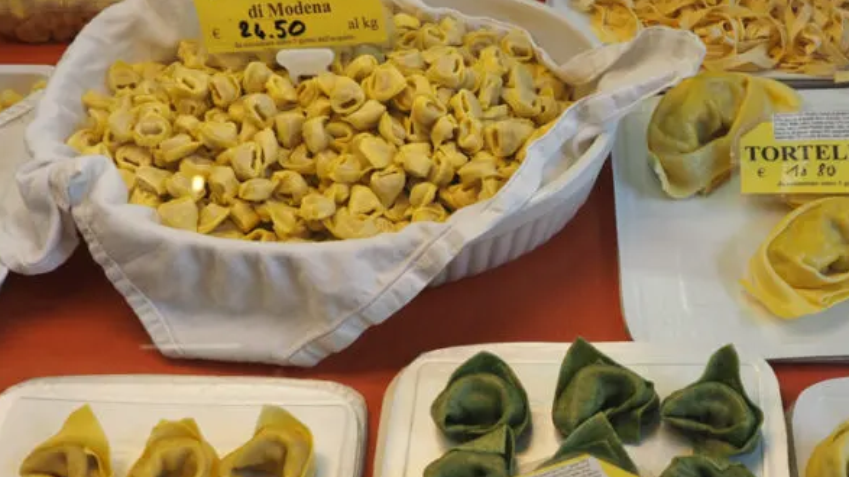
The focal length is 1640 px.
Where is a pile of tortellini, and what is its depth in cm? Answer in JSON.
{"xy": [327, 133], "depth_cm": 90.1}
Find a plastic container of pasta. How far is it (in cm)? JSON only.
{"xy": [74, 7], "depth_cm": 101.3}
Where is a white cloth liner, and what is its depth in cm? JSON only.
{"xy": [248, 272], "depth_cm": 83.3}
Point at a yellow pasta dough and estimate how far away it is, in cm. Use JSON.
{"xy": [839, 255], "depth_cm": 90.7}
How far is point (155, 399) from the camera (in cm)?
84.4
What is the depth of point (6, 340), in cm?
88.7
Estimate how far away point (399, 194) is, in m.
0.882
